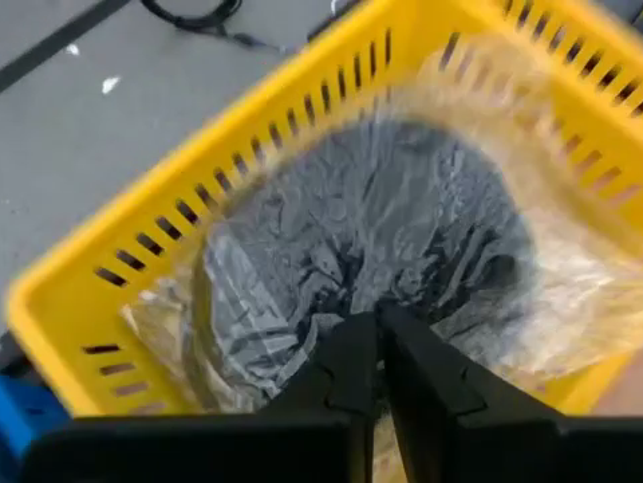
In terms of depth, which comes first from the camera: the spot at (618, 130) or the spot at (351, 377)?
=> spot at (351, 377)
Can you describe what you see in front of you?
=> I'm looking down at a yellow plastic basket with slotted sides, which holds a crinkled grey bundle and some clear plastic wrapping. My dark gripper reaches in from the bottom of the view. Around the basket there is a grey surface with a black cable at the top and something blue at the lower left.
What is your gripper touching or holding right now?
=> It seems to be touching the crinkled grey bundle.
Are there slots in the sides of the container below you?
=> Yes, its sides have rows of narrow slots.
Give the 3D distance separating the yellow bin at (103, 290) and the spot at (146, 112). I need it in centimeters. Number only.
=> 114.0
